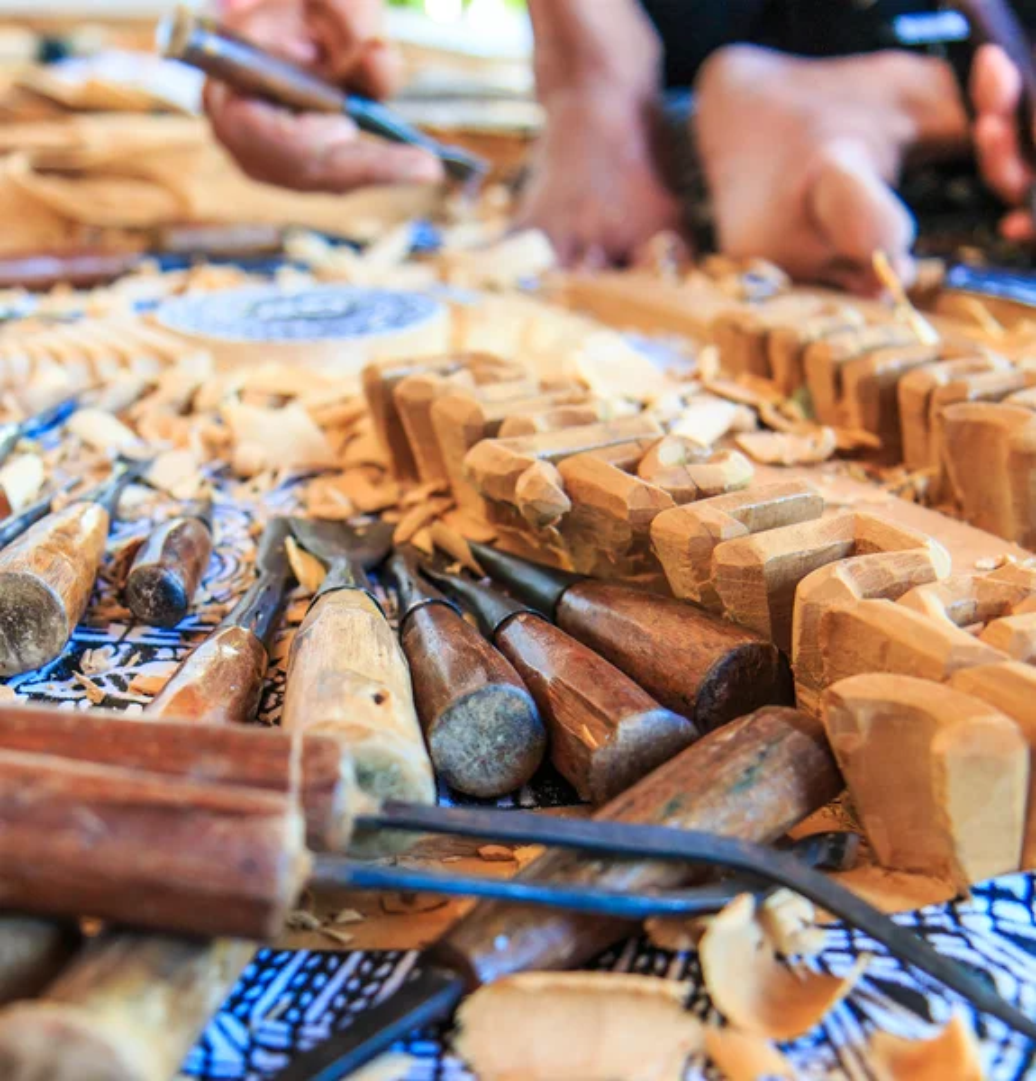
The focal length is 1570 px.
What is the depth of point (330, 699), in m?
0.35
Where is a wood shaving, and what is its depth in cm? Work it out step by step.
Location: (763, 979)
Edges: (705, 934), (820, 1020)
Apparent size = sqrt((820 - 705)^2 + (1020 - 934)^2) = 144 px
Actual size ≈ 3.0 cm
Distance = focal length * actual size / apparent size = 1570 * 3.0 / 144 = 32.7 cm
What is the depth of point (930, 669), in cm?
34.6
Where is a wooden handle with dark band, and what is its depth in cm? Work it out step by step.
Location: (674, 795)
Edges: (462, 971), (822, 730)
Apparent size = sqrt((822 - 462)^2 + (971 - 730)^2) = 433 px
Actual size ≈ 9.4 cm
Distance = focal length * actual size / apparent size = 1570 * 9.4 / 433 = 34.1 cm
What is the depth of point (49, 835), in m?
0.29
